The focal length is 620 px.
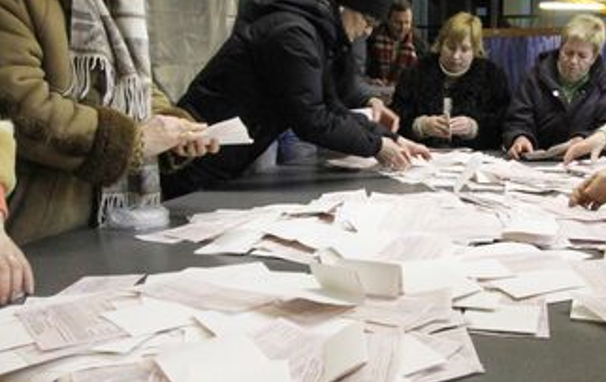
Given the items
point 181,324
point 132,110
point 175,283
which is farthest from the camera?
point 132,110

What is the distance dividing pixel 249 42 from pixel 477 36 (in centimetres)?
171

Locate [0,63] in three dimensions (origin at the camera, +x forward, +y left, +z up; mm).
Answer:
(1266, 574, 246)

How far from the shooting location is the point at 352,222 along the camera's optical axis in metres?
1.41

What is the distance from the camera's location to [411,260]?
1129 millimetres

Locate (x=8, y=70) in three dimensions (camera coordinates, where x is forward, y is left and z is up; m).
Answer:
(1.26, 0.56, 0.23)

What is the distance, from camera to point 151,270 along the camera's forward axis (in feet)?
3.71

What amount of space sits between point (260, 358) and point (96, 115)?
78 centimetres

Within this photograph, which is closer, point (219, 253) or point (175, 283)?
point (175, 283)

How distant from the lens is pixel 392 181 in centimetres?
205

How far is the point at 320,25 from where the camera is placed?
6.42ft

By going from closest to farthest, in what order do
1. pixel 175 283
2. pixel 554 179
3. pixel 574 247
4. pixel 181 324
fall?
pixel 181 324
pixel 175 283
pixel 574 247
pixel 554 179

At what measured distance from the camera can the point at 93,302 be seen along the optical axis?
0.94 m

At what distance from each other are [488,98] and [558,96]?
36 cm

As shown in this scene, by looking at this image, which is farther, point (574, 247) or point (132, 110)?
point (132, 110)

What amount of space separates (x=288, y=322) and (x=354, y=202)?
80 centimetres

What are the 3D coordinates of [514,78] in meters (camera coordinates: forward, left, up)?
(6.28, -2.21, 1.17)

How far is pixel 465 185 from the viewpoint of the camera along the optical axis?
75.5 inches

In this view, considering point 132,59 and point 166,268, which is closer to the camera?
point 166,268

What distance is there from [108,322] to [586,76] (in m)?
2.95

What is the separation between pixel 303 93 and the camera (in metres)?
1.96

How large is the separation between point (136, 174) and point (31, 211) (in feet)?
0.76

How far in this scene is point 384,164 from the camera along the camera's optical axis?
2321 mm
